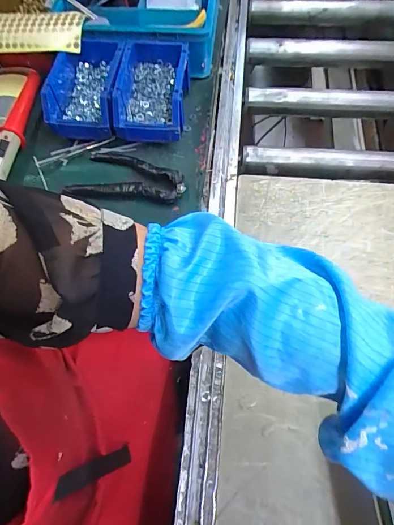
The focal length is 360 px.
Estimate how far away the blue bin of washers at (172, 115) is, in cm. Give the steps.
Edge pixels: (150, 41), (150, 142)
True size ≈ 16.1 cm
Size in pixels = 142 − 41 = 101 px
Distance from the camera = focal length × true size ÷ size in pixels = 360 × 16.1 ÷ 101 = 57.4 cm
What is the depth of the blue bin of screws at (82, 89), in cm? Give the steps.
Edge pixels: (83, 38), (83, 140)
True size ≈ 16.6 cm
Size in pixels = 140 − 38 = 102 px
Distance from the camera = focal length × true size ÷ size in pixels = 360 × 16.6 ÷ 102 = 58.6 cm
